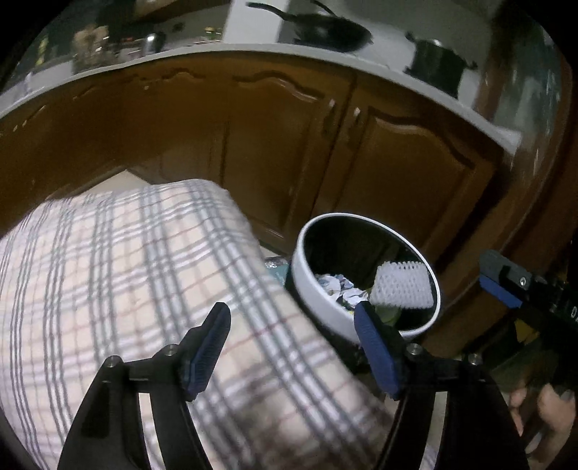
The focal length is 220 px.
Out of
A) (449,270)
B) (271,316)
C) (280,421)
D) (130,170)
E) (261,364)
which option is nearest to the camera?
(280,421)

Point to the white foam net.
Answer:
(403, 286)

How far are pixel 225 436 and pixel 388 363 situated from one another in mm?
131

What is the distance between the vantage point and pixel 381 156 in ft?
1.827

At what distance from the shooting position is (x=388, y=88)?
43.4 centimetres

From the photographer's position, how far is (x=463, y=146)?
434mm

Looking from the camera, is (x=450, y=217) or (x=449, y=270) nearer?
(x=450, y=217)

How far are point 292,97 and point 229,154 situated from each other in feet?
1.081

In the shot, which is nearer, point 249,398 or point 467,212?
point 249,398

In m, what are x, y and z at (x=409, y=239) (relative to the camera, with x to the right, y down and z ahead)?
(0.377, -0.033, 0.662)

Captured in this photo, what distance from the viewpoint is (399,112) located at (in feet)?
1.523

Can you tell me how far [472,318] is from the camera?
0.558 m

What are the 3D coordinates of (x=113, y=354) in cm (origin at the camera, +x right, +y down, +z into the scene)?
(-15.6, 9.1, 13.3)

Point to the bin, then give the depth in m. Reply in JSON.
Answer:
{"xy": [307, 289], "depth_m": 0.215}

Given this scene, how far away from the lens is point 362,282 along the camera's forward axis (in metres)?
0.372

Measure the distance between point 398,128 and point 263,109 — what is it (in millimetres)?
409

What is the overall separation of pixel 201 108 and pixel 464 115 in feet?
2.838

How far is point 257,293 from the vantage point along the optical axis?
7.89 inches

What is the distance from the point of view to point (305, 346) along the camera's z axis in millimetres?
178
